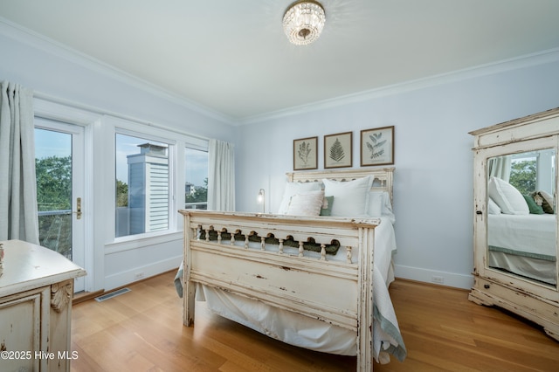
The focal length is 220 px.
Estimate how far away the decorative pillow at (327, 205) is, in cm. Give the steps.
Endpoints: (329, 196), (325, 216)
Real span ~ 23.1 cm
Span in the image = sqrt((329 - 325)**2 + (216 - 196)**2) = 20 px
Depth = focal length * real span / span in the image = 220 * 23.1 / 20 = 254.1 cm
